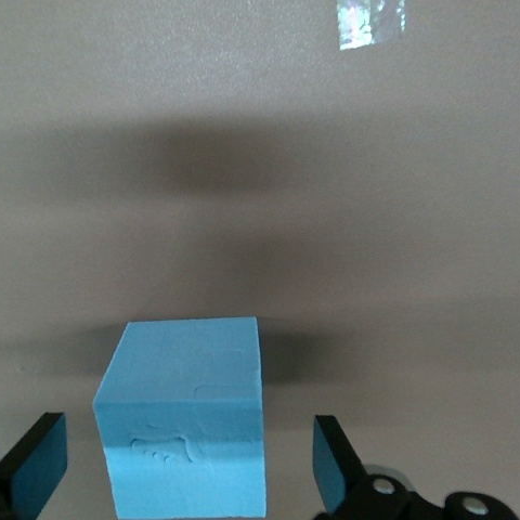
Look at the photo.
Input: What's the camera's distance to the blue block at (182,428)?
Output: 14.1 cm
